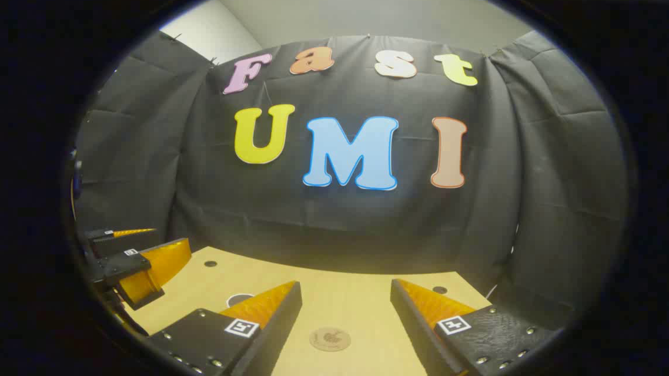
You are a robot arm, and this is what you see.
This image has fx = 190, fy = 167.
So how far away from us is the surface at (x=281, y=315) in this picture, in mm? 89
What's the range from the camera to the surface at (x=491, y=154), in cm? 59.2
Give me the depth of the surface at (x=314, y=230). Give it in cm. 75.5
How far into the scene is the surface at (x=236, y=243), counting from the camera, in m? 0.821
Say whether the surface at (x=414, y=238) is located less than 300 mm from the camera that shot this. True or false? False
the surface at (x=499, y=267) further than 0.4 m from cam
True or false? True
